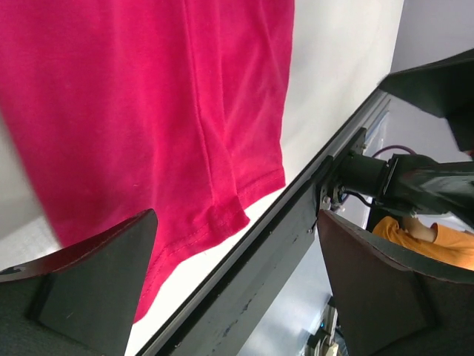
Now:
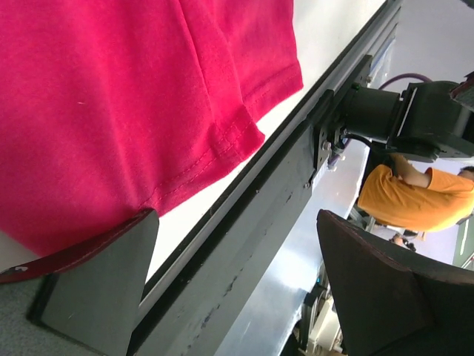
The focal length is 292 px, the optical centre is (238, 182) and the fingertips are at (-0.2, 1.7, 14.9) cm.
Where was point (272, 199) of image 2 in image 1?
[281, 240]
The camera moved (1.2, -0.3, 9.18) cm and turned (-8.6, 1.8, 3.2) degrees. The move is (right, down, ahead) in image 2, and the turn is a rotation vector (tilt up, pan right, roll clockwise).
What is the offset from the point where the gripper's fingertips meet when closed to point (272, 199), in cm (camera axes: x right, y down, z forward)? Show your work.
Match in image 1: (281, 240)
Lens distortion: small
Corrected for the turn = (281, 240) rotated by (8.6, -1.8, -3.2) degrees = (273, 193)
Parallax in y = 193 − 199 = -6 px, too small to triangulate
Depth by eye ≈ 29.2 cm
Right of the camera = (x − centre x) × depth / focal length = (272 − 238) × 29.2 / 292 = 3.4 cm
Down from the camera = (y − centre y) × depth / focal length = (199 − 182) × 29.2 / 292 = 1.7 cm
From the fingertips = (right, down, depth) − fingertips = (3.4, 1.7, 29.2) − (-0.2, 1.7, 14.9) = (3.6, 0.0, 14.3) cm
Would closing now pinch that exact spot? no
